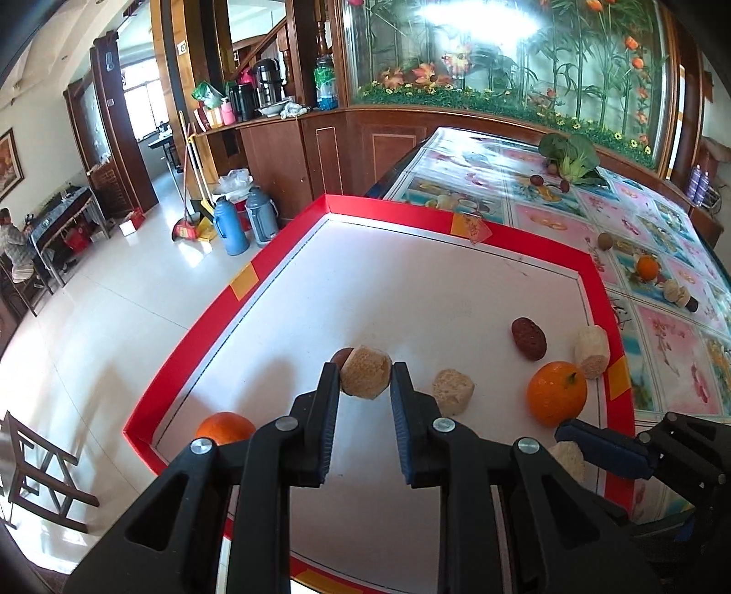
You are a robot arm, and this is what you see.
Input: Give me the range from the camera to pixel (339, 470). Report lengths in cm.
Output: 11.7
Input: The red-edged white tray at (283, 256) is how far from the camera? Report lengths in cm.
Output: 22.5
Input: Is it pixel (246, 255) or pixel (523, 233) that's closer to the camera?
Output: pixel (523, 233)
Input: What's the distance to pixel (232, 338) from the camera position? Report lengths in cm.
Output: 17.8
